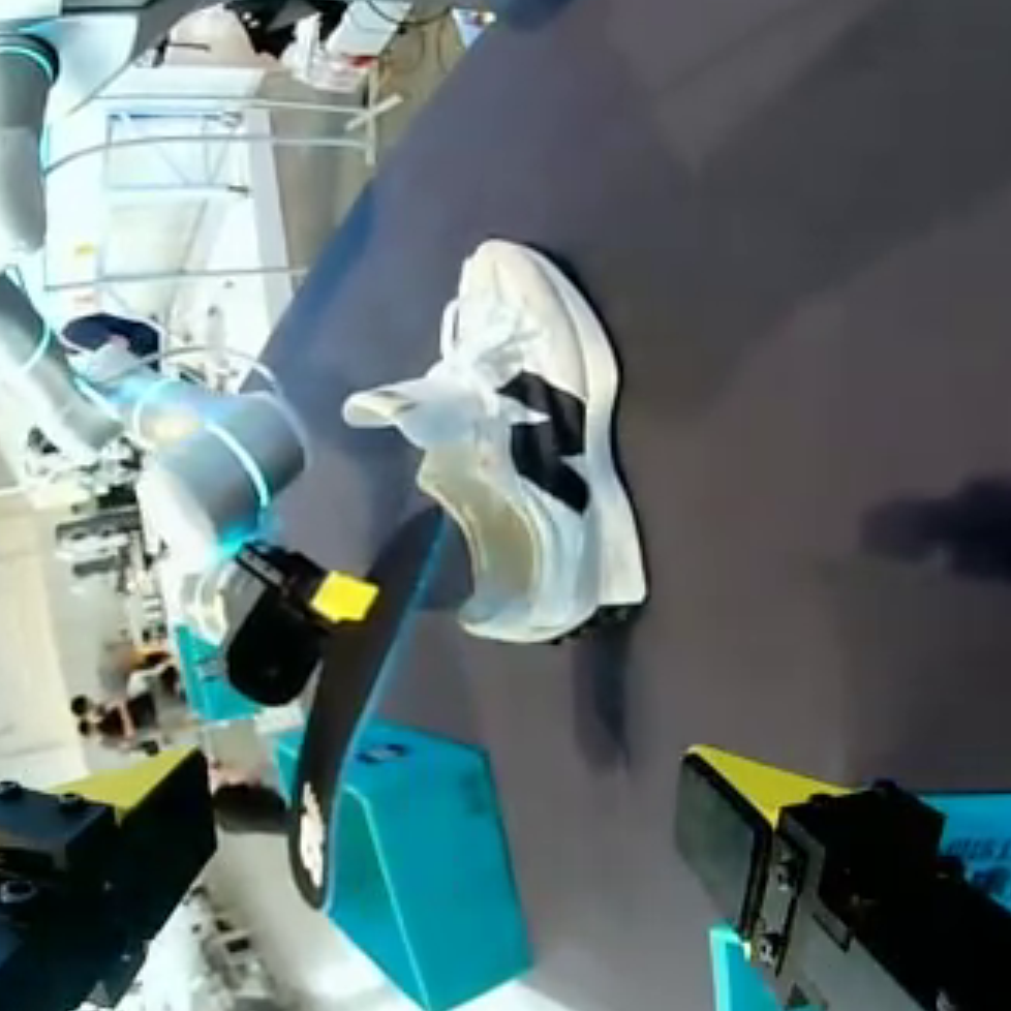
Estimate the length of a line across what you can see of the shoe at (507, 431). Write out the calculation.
Real size ≈ 23.8 cm
Opposite edges: (443, 320), (609, 608)
Apparent size = √((609 - 443)² + (608 - 320)²) = 332 px
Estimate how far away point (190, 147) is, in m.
3.10
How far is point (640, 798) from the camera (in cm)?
46.2
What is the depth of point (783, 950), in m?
0.07
